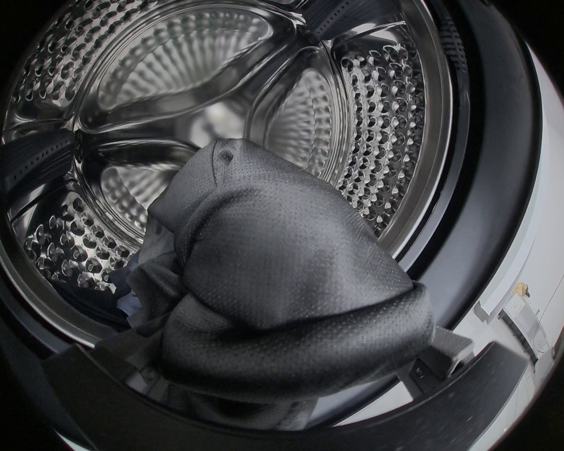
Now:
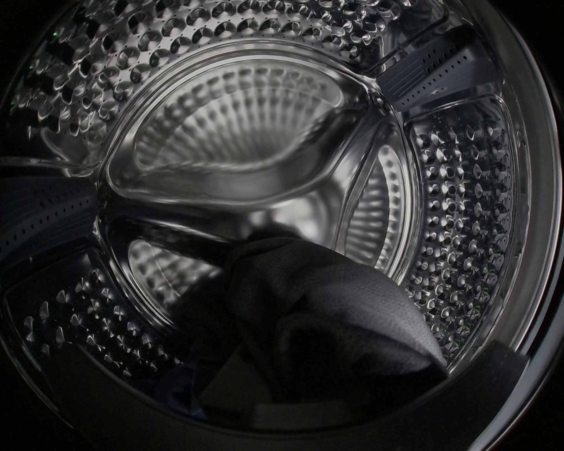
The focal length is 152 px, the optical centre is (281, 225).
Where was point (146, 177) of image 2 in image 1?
[108, 115]
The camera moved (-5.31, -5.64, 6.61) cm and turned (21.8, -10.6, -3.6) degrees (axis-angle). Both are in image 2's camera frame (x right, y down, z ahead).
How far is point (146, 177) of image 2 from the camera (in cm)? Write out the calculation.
Match in image 1: (108, 115)
Lens distortion: too large to triangulate
Depth ≈ 13.0 cm
